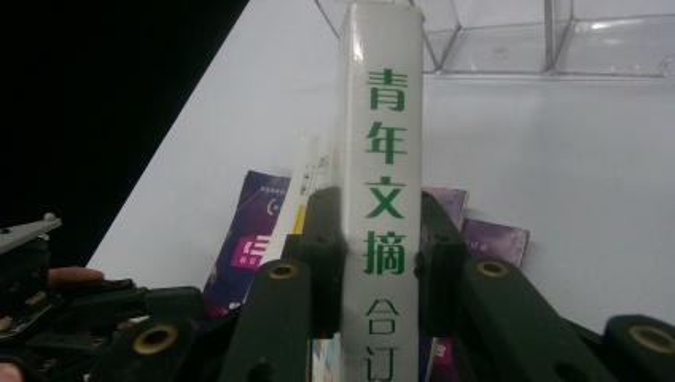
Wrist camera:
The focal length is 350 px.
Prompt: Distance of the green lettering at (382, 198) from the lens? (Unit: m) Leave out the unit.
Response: 0.083

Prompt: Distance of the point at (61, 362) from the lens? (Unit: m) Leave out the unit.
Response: 0.193

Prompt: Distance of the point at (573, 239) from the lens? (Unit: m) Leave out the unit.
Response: 0.184

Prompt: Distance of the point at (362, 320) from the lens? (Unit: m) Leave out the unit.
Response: 0.081

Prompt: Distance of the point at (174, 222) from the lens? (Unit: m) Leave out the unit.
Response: 0.388

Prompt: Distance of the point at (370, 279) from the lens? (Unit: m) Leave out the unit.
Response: 0.081

